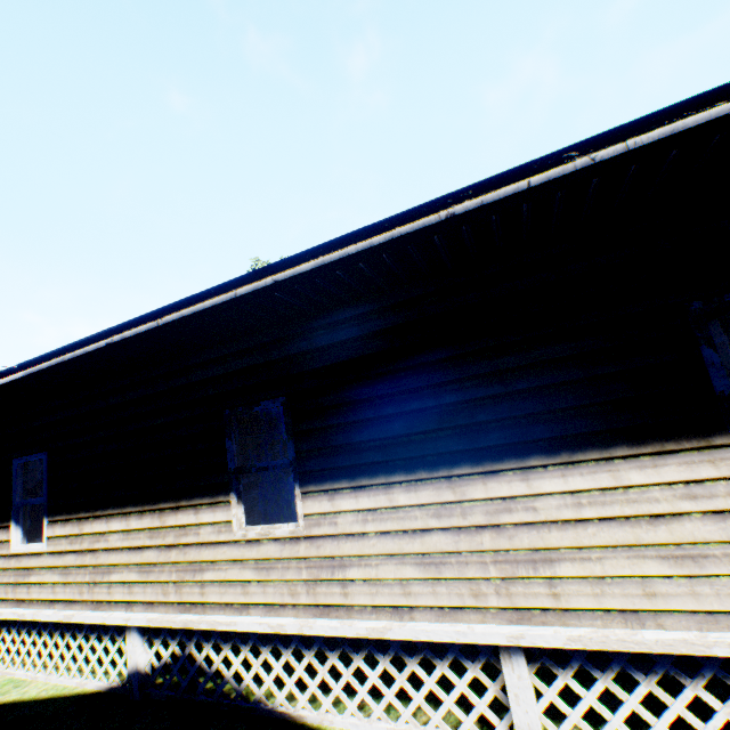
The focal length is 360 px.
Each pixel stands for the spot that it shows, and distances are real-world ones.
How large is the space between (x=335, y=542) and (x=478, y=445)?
6.23 feet

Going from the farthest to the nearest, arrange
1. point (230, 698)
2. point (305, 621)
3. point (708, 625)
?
point (230, 698), point (305, 621), point (708, 625)

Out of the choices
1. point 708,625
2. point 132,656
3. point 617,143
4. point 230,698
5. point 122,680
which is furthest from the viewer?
point 122,680

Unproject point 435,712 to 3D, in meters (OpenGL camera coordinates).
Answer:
(0.68, -3.36, -3.53)

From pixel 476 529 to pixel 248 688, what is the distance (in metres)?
3.89

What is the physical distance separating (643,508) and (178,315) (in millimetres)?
4516

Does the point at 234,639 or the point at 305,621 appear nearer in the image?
the point at 305,621

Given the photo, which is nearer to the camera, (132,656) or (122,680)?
(132,656)

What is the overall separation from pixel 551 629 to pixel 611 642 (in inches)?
17.0

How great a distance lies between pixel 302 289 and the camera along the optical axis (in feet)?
12.3

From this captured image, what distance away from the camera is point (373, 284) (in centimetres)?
393

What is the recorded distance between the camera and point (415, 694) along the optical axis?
11.8 ft

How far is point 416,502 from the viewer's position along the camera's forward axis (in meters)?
3.72

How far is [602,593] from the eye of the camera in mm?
3033

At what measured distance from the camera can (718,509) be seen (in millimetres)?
2812

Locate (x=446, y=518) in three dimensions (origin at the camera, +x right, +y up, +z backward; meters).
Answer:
(0.80, -1.51, -3.59)

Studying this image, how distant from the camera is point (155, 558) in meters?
5.03

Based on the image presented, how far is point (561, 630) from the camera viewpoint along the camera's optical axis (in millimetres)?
3072

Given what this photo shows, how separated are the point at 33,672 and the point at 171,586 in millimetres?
3616

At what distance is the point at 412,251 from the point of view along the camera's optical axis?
3340mm

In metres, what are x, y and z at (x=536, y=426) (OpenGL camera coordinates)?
(1.59, -0.56, -3.37)

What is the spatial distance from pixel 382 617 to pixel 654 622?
233 centimetres

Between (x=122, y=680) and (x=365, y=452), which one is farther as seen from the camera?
(x=122, y=680)
